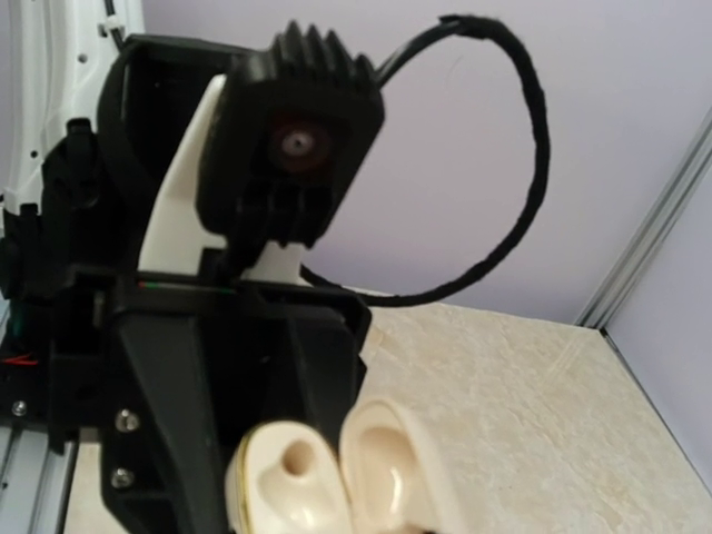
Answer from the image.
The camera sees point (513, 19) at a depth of 601 millimetres.
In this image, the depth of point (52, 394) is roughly 150 millimetres.
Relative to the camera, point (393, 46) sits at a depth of 600 millimetres.
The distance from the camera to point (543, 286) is 862 millimetres.
